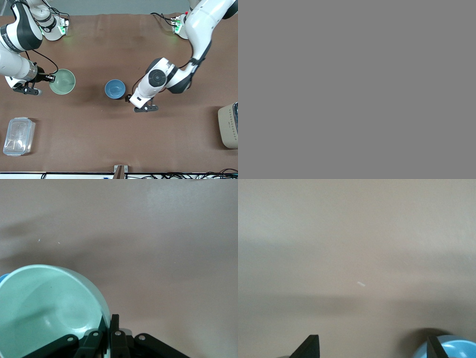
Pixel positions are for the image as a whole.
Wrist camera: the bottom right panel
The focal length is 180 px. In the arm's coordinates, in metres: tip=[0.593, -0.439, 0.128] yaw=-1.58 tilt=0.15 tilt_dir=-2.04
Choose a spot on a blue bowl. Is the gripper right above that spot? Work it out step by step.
Blue bowl: at (462, 357)
Where the gripper would land: (367, 304)
Offset right in the picture ≈ 0.154 m
Offset up in the picture ≈ -0.095 m
Picture right, in the arm's axes = (cos(yaw), sin(yaw)) = (cos(-1.58), sin(-1.58)) = (-0.009, -1.000)
Picture up, in the arm's axes = (-sin(yaw), cos(yaw)) = (1.000, -0.009)
Move = offset right × picture right + offset up × picture up = 0.154 × (-0.009, -1.000) + (-0.095) × (1.000, -0.009) = (-0.096, -0.153) m
Goal = tip + move = (0.593, -0.439) + (-0.096, -0.153) = (0.497, -0.592) m
Length of the move = √((-0.096)² + (-0.153)²) = 0.181 m
Lined up (within 0.02 m)? 0.181 ≥ 0.02, so no
